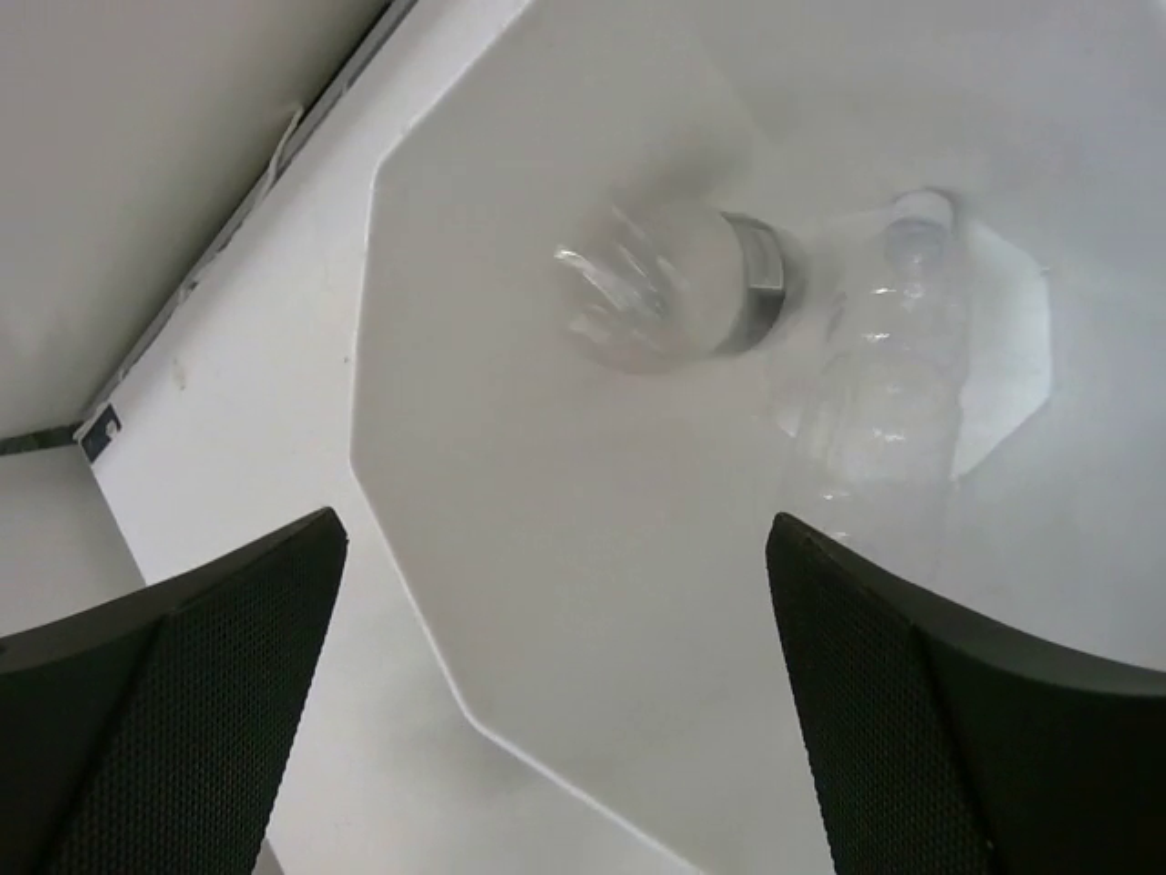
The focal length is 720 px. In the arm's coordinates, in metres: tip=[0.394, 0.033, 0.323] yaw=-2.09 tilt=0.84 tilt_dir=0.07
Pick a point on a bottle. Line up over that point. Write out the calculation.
Bottle: pixel (868, 482)
Where the gripper would land: (857, 381)
Offset right in the picture ≈ 0.011 m
Offset up in the picture ≈ -0.057 m
Picture right, in the arm's axes = (cos(yaw), sin(yaw)) = (cos(-2.09), sin(-2.09)) = (-0.496, -0.868)
Picture up, in the arm's axes = (-sin(yaw), cos(yaw)) = (0.868, -0.496)
Move = offset right × picture right + offset up × picture up = 0.011 × (-0.496, -0.868) + (-0.057) × (0.868, -0.496) = (-0.055, 0.019) m
Target = tip + move = (0.394, 0.033) + (-0.055, 0.019) = (0.339, 0.052) m
Distance to move = √((-0.055)² + 0.019²) = 0.058 m
Lined up before moving (within 0.02 m)? 0.058 ≥ 0.02, so no
